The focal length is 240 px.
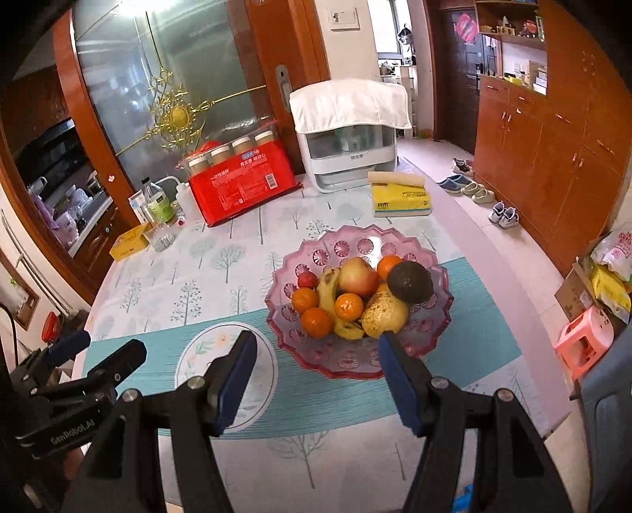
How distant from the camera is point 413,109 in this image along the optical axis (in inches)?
97.82

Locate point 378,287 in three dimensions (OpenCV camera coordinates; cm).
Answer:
(10.0, 2.6, 38.2)

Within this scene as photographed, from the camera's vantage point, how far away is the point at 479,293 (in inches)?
14.56

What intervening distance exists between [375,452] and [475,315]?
0.272m

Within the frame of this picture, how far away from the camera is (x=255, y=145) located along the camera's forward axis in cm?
60.1

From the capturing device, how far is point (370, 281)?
0.368 metres

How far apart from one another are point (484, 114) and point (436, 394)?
2313 mm

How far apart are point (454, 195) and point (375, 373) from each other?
6.639 ft

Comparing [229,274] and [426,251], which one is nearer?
[426,251]

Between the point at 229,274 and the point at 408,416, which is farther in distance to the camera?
the point at 229,274

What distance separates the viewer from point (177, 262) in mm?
586

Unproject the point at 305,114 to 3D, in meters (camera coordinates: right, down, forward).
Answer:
(-0.025, -0.359, 0.467)

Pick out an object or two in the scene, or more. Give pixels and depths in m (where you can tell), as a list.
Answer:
- pink glass bowl (355, 233)
- spotted pear (385, 315): 0.315 m
- apple (357, 276): 0.368 m
- pink stool (584, 343)
- dark avocado (410, 282): 0.301 m
- banana (330, 292): 0.385 m

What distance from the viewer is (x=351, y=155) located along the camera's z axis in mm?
559

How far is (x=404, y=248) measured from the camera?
0.401m

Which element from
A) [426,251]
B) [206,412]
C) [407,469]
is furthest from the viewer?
[426,251]

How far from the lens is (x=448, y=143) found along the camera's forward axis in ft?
8.394

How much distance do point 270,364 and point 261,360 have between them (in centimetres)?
1.8
